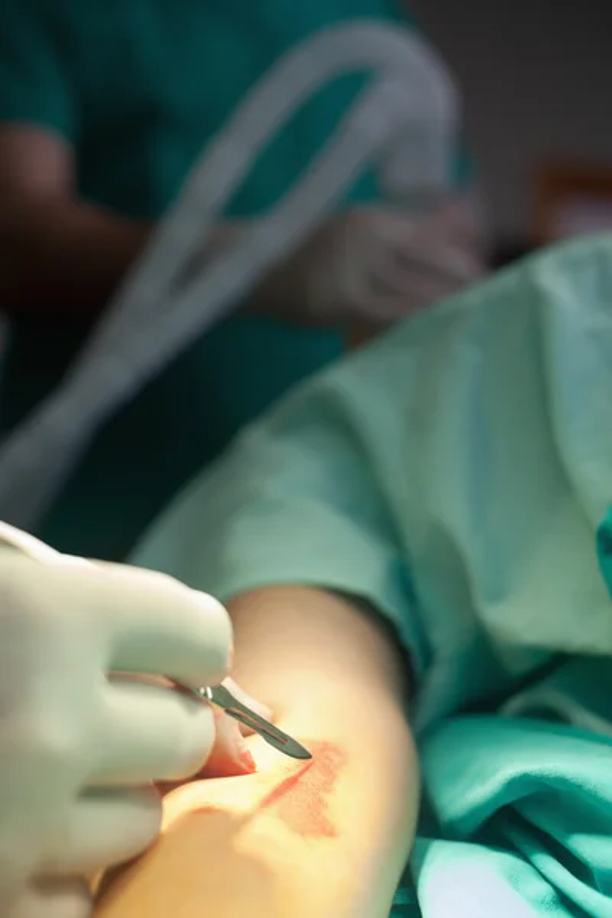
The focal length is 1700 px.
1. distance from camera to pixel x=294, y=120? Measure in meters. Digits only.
1.48
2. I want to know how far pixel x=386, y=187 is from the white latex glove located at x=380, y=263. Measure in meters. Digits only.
0.16
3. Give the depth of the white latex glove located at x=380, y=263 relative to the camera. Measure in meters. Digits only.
1.35
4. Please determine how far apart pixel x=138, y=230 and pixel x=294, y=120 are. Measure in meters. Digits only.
0.20
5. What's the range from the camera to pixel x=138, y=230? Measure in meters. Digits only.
1.37
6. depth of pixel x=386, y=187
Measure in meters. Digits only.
1.48
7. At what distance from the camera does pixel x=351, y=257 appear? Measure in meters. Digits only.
1.34
